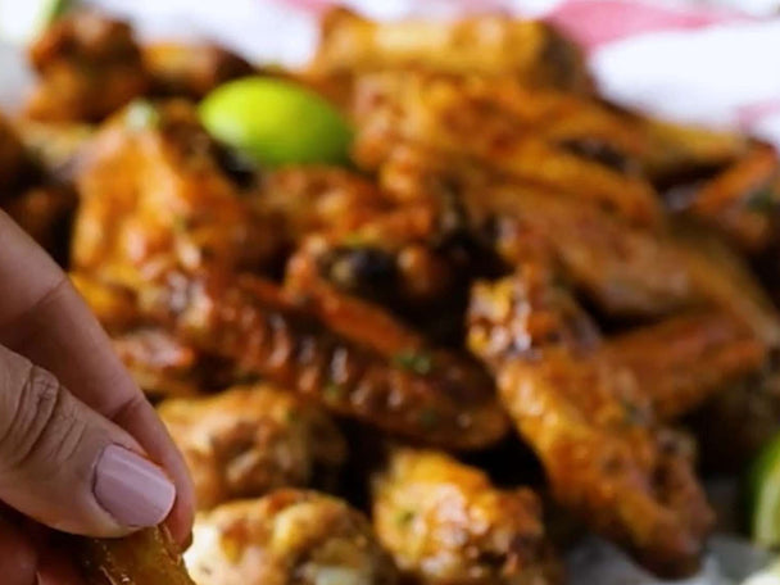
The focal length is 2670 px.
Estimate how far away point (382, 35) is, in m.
0.866
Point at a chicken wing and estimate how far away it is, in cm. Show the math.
Position in the image: (334, 362)
Edges: (155, 294), (504, 430)
Apparent size = sqrt((504 - 155)^2 + (430 - 294)^2) = 375 px
True size: about 9.1 cm
Distance = focal length * true size / apparent size = 2670 * 9.1 / 375 = 64.8 cm
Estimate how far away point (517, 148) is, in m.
0.747
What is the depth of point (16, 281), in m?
0.521
